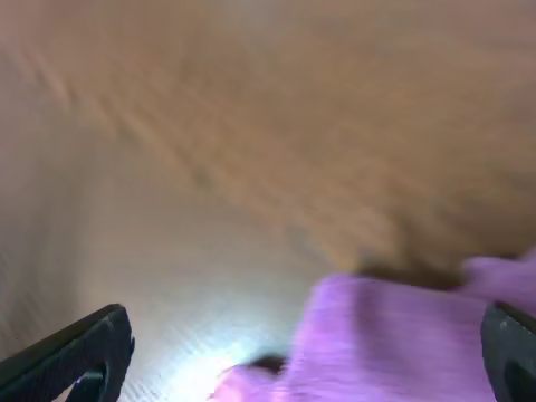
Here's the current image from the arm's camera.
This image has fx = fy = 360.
The vertical component of the purple cloth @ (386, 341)'s offset from the gripper axis, in the wrist image, is 5.9 cm down.
The lateral shift required before the jaws line up with the purple cloth is 4.0 cm right.
The purple cloth lies ahead of the gripper tips, along the gripper axis, by 5.4 cm.
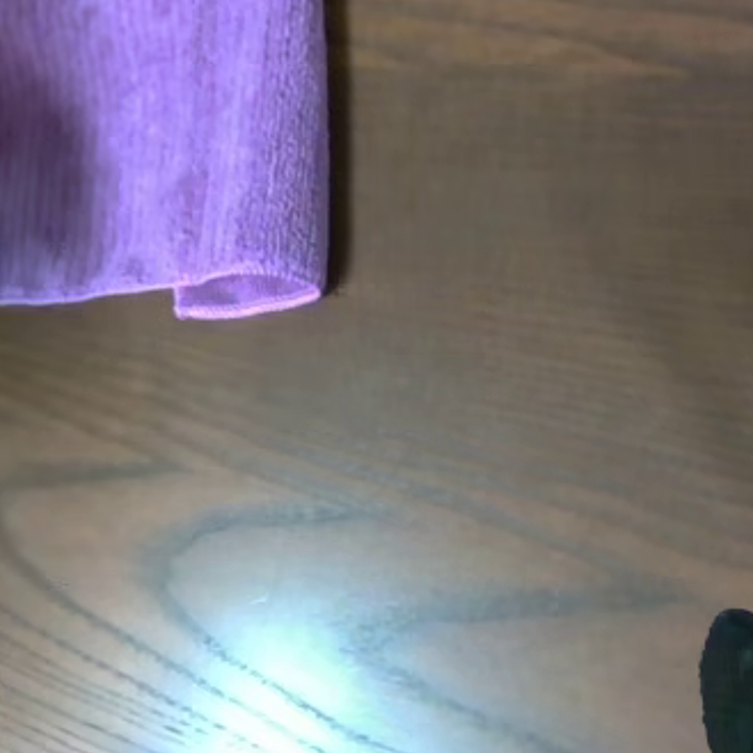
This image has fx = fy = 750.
The vertical component of the purple cloth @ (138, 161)'s offset from the gripper axis, in the wrist image, is 2.9 cm up.
The lateral shift required before the jaws line up with the purple cloth is 9.1 cm left.
The purple cloth lies ahead of the gripper tips, along the gripper axis, by 28.3 cm.
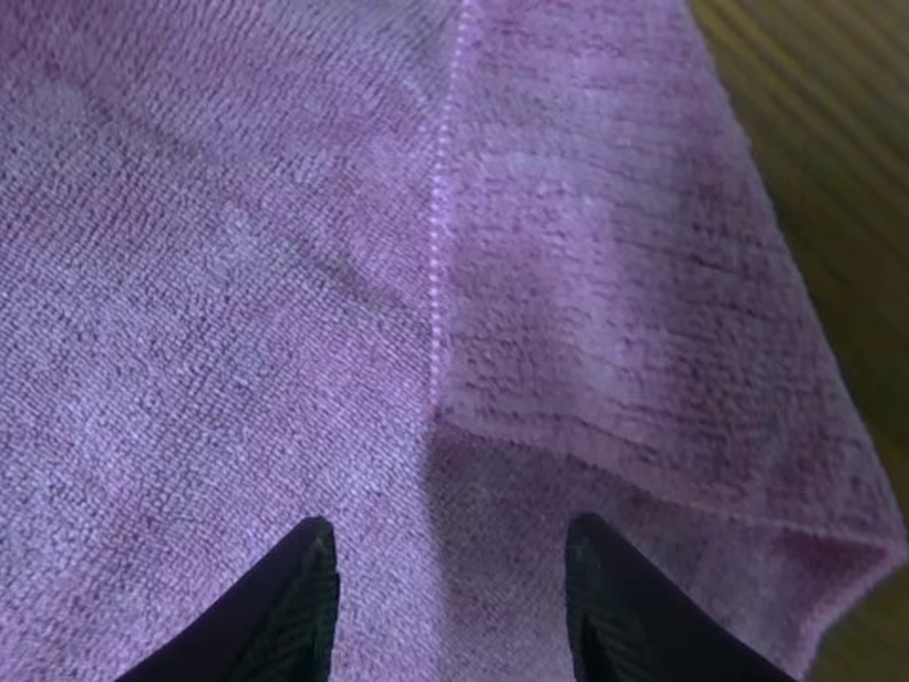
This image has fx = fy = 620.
The vertical component of the purple cloth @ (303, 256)'s offset from the gripper axis, in the wrist image, is 3.0 cm up.
The lateral shift required before the jaws line up with the purple cloth is 3.2 cm left.
The purple cloth lies ahead of the gripper tips, along the gripper axis, by 6.3 cm.
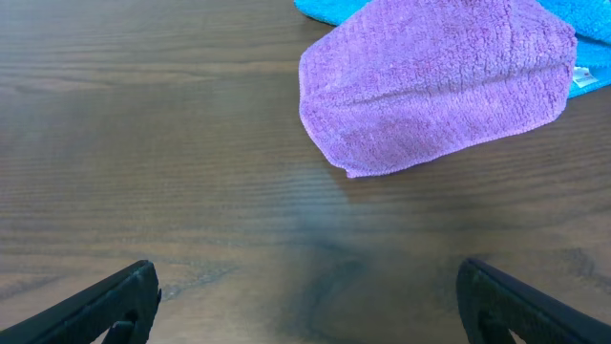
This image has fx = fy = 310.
The vertical component of the purple cloth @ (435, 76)'s offset from the gripper axis, in the wrist image, is 4.0 cm up.
The lateral shift required before the jaws line up with the purple cloth is 9.5 cm right.
The purple cloth lies ahead of the gripper tips, along the gripper axis, by 15.9 cm.
